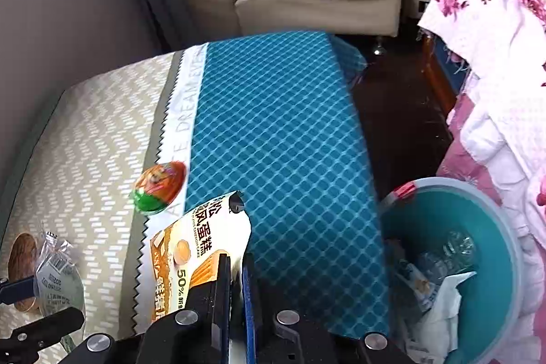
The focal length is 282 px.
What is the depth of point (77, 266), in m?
0.279
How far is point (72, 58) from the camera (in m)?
0.632
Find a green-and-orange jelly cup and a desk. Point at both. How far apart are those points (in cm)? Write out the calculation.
Green-and-orange jelly cup: at (159, 185), depth ≈ 28.1 cm
Desk: at (285, 135), depth ≈ 29.5 cm
Offset across the image ≈ 14.2 cm
Depth offset = 29.5 - 28.1 = 1.4 cm
Straight-line distance = √(offset across the image² + depth offset²) = √(14.2² + 1.4²) = 14.3 cm
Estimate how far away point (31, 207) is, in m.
0.354
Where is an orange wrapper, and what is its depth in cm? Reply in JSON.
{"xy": [188, 254], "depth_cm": 16.3}
